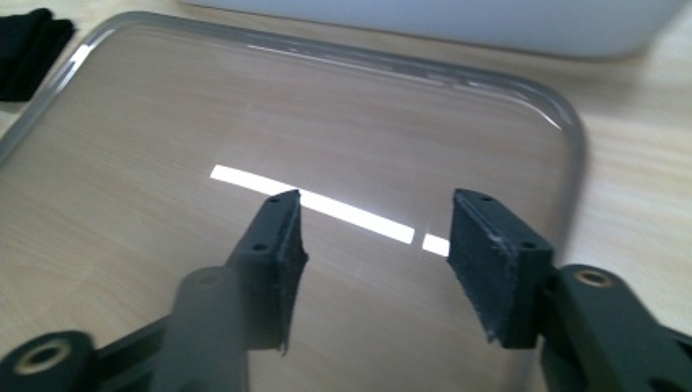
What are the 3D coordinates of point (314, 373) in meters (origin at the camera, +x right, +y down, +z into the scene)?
(-0.012, 0.068, 0.135)

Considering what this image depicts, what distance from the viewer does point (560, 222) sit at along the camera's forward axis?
5.33 inches

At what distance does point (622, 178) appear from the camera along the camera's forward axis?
0.136 metres

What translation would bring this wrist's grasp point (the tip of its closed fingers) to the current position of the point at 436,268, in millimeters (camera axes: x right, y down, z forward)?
(27, 22, 27)

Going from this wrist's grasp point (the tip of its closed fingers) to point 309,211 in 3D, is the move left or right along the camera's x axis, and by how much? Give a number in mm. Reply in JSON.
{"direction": "left", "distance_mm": 25}

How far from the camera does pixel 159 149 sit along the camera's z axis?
198mm

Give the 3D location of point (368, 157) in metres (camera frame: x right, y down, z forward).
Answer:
(0.011, -0.018, 0.166)

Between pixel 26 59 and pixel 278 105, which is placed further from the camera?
pixel 26 59

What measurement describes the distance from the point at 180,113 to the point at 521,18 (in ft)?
0.596

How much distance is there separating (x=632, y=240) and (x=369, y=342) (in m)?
0.103

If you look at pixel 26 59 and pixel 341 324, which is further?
pixel 26 59

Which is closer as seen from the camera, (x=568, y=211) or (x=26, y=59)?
(x=568, y=211)

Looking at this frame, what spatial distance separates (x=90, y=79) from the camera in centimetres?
23.7

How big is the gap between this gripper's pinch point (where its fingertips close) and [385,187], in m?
0.048

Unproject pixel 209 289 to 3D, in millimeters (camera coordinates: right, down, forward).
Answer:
(-25, 17, 65)

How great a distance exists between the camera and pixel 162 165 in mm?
192

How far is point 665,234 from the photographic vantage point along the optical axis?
12.6 centimetres

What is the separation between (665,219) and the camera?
0.128m

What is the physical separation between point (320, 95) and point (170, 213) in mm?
98

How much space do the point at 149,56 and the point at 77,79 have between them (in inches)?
2.21

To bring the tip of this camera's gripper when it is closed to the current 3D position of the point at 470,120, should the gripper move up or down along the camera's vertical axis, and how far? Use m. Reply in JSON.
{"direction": "up", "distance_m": 0.041}

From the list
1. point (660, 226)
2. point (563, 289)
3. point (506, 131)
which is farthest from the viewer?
point (506, 131)

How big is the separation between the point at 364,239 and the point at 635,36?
0.135 meters

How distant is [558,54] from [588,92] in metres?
0.021

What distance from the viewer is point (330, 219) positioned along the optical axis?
15.8 cm

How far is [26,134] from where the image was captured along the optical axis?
0.756ft

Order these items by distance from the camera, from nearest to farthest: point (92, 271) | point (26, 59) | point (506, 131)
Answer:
1. point (506, 131)
2. point (92, 271)
3. point (26, 59)
